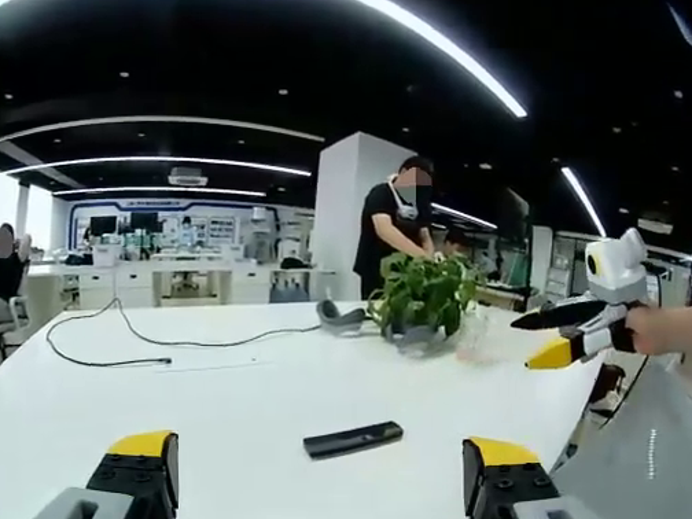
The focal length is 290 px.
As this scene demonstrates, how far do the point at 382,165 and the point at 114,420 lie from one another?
12.002 ft

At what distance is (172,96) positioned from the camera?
2.360 metres

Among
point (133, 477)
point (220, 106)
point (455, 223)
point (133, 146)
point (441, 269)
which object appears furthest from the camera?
point (455, 223)

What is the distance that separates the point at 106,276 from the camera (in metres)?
1.927

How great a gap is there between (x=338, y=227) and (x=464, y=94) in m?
2.189

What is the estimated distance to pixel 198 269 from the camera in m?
2.695

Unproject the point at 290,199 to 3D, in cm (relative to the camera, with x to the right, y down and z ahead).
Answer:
(-104.6, -115.8, 542.3)

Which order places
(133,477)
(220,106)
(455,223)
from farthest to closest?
(455,223)
(220,106)
(133,477)

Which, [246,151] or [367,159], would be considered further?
[246,151]

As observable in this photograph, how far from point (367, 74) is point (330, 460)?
277.0 centimetres

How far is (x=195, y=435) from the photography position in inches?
12.29

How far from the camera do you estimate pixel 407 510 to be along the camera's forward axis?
0.741 feet

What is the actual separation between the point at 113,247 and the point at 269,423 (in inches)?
110.30

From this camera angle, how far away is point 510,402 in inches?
18.74

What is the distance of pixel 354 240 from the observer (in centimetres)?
334.0

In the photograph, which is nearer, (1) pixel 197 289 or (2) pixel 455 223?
(1) pixel 197 289

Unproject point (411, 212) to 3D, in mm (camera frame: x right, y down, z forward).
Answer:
(388, -286, 1689)

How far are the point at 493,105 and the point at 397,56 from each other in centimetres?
110.2

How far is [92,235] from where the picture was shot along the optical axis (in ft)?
12.023

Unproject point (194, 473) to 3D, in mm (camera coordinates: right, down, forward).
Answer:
(-180, 250, 240)

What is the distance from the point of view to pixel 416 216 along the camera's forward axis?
5.616 feet

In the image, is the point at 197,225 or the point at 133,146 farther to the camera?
the point at 197,225

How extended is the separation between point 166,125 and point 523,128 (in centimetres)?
430.1
